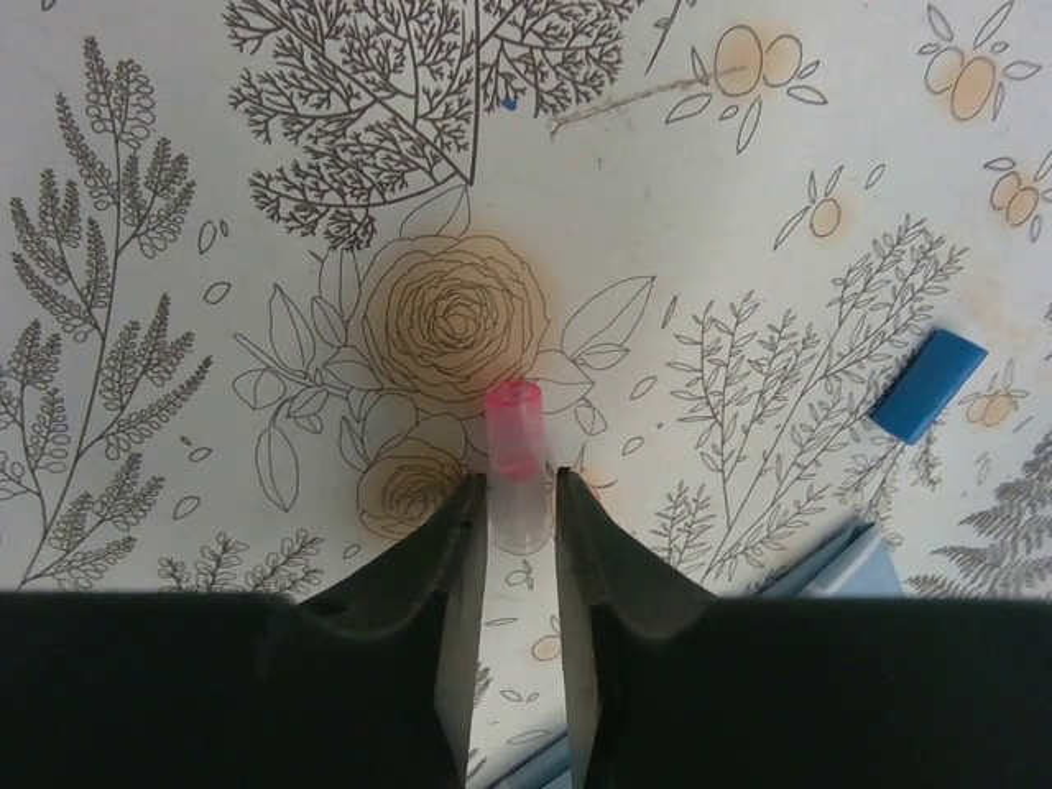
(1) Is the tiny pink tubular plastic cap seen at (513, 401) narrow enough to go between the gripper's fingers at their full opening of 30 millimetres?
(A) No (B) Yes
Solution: (B)
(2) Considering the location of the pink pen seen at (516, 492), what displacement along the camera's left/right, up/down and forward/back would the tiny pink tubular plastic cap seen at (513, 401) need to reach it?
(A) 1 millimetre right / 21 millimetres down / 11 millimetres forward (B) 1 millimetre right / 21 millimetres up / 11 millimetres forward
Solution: (A)
